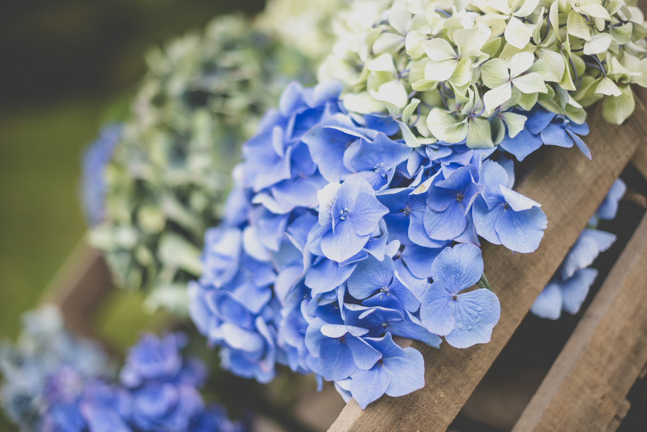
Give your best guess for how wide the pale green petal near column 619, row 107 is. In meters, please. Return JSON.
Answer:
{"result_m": 0.018}
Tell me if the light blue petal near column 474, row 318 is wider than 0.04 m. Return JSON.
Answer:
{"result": false}
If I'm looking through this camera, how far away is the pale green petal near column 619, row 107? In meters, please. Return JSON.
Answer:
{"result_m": 0.212}
